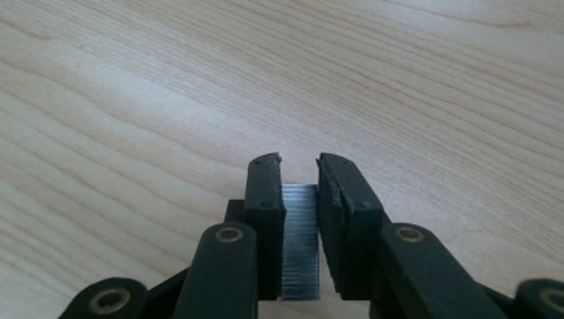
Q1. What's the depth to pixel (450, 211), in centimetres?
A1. 13.2 cm

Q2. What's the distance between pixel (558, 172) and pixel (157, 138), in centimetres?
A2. 16.1 cm

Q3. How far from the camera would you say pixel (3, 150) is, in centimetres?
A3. 12.7 cm

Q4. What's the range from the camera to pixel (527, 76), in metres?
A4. 0.146 m

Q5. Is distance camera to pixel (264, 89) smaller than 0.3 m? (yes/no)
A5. Yes

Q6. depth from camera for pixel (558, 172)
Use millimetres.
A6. 138 mm

